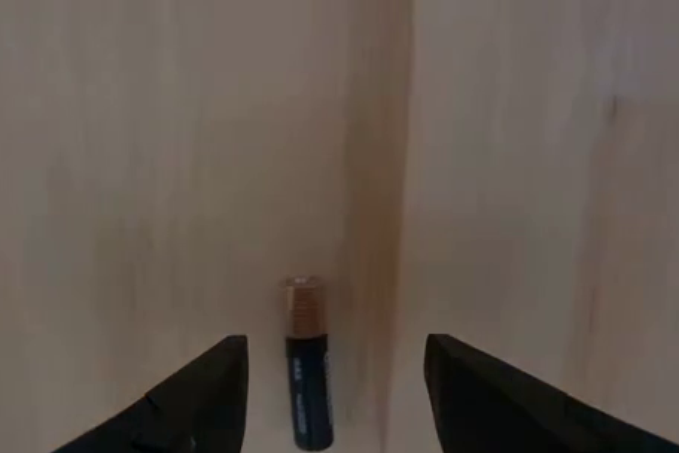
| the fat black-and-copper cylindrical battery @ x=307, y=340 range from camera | 11.7 cm |
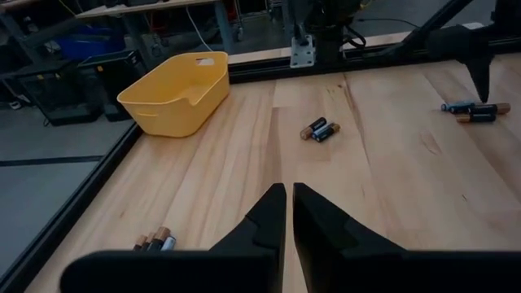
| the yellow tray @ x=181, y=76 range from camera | 58.4 cm |
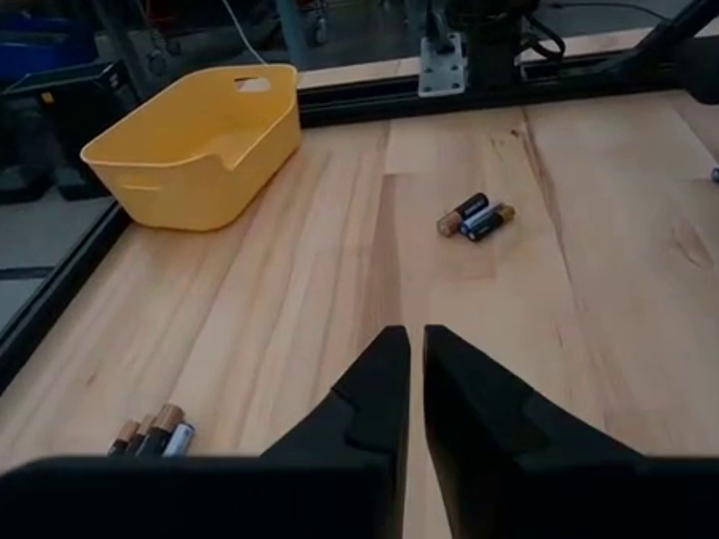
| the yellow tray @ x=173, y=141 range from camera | 54.2 cm |
